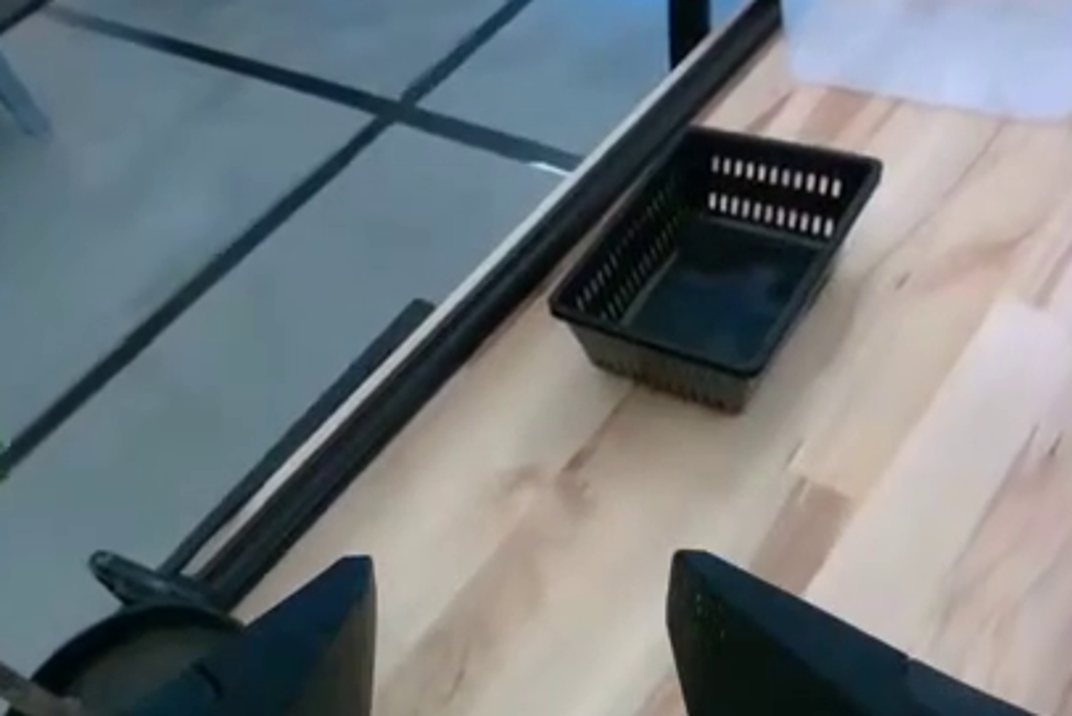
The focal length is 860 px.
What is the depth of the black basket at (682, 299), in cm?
48.2
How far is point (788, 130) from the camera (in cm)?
56.2
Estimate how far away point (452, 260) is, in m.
1.861
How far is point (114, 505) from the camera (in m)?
1.695
